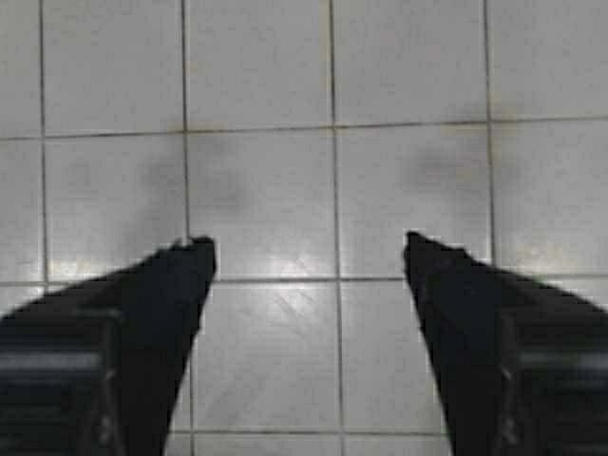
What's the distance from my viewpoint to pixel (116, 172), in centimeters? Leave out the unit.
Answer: 118.4
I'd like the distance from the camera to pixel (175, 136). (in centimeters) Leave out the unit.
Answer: 118.0
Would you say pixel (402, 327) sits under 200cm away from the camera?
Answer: Yep.
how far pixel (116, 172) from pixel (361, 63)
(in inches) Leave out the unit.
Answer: 20.4
